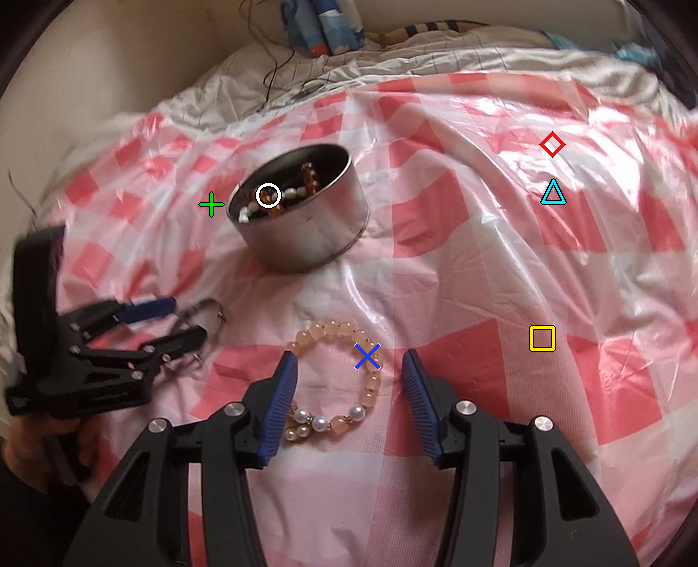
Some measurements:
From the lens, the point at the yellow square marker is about 7.5 cm away.
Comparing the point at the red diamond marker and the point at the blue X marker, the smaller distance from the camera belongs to the point at the blue X marker.
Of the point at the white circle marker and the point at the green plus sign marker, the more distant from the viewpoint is the point at the green plus sign marker.
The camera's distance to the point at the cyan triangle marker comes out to 13.9 cm.
